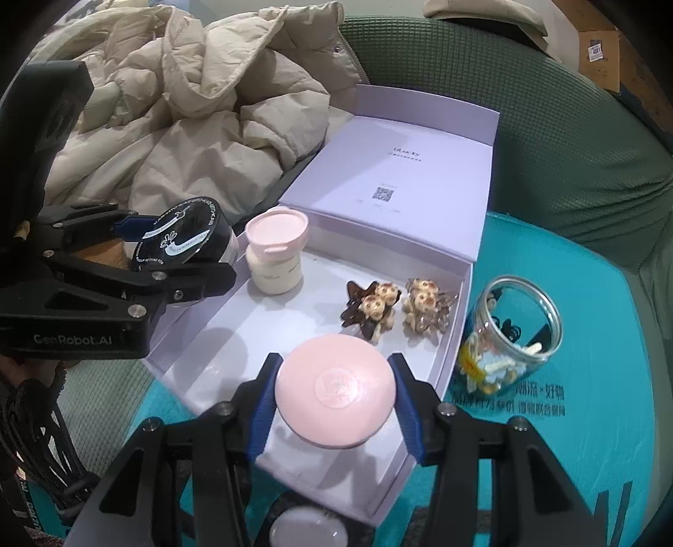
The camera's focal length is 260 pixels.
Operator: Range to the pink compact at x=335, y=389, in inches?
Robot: The pink compact at x=335, y=389 sits about 3.8 in away.
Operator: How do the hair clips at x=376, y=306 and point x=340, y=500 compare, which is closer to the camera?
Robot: Point x=340, y=500.
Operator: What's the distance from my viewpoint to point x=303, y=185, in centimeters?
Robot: That's 28.7 cm.
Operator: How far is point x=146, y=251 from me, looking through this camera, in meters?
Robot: 0.125 m, roughly.
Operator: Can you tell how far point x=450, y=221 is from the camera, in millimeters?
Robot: The camera is 232 mm from point x=450, y=221.
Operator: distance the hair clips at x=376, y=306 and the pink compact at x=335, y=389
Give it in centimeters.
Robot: roughly 11.5 cm
